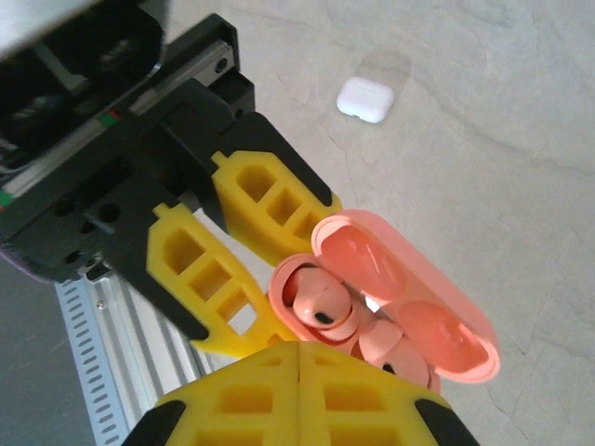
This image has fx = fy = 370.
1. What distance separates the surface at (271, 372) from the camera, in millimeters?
Approx. 74mm.
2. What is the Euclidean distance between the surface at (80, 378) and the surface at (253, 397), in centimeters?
Approx. 43.4cm.
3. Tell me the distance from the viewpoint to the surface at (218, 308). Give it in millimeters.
Approx. 103mm.
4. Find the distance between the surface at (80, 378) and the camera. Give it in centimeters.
Approx. 40.9cm.
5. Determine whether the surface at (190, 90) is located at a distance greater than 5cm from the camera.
Yes.
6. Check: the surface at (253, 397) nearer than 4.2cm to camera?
No.
